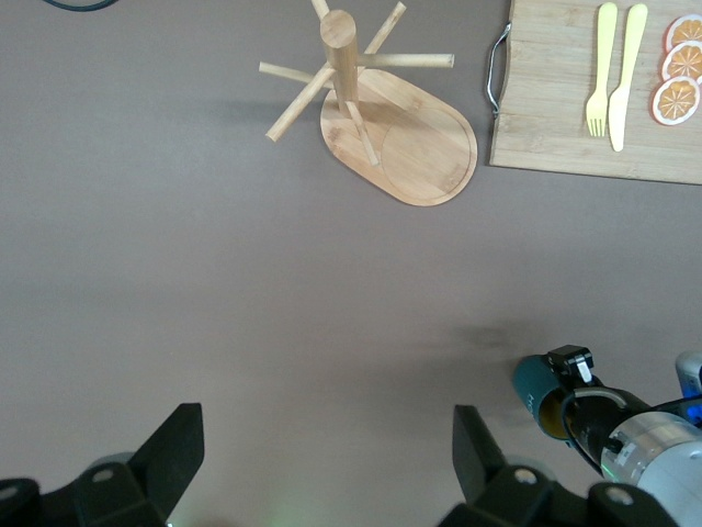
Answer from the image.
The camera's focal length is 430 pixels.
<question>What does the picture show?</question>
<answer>A wrist camera view shows a grey surface with a wooden peg stand, a wooden tray holding a fork, a knife and orange slices, and part of another robotic device at the lower right.</answer>
<question>From where this photo was taken, how far away is the point @ <538, 388>? Roughly is fine.</question>
<answer>Looks like 55 cm.</answer>
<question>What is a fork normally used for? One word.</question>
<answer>Eating</answer>
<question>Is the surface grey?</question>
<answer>Yes, the surface is grey.</answer>
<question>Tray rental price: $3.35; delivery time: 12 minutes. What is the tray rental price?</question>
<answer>The tray rental price is $3.35.</answer>
<question>Say whether the spot at pixel <543, 436> is located less than 30 cm from the camera that shot this.</question>
<answer>no</answer>
